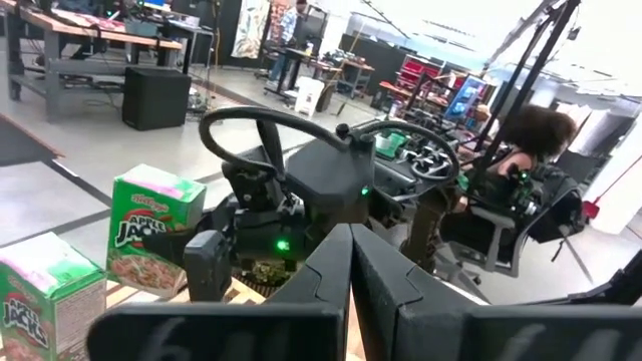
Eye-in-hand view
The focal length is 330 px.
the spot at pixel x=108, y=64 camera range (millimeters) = 3247
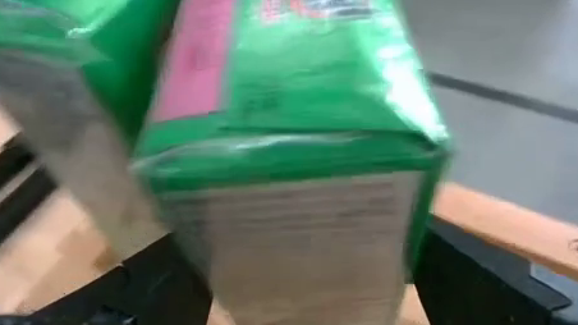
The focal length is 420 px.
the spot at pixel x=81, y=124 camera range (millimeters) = 90
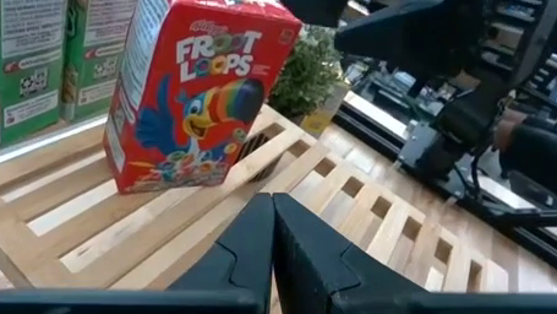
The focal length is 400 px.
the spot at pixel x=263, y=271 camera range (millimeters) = 64
